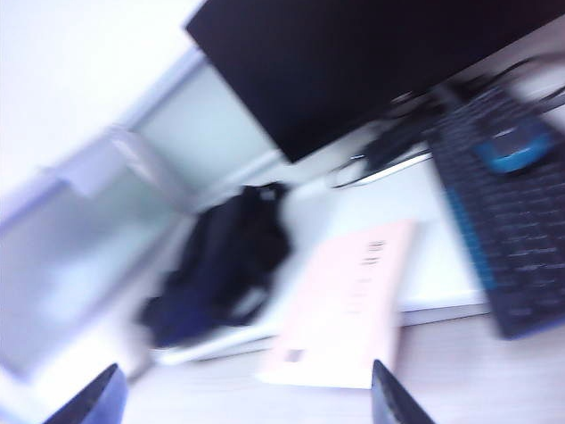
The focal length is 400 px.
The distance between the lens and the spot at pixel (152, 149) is 1122mm.
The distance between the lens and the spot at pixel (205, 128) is 995mm.
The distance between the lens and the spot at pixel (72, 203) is 950mm.
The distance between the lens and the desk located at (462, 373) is 370mm.
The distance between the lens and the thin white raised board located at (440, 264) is 418mm.
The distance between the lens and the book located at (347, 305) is 438mm.
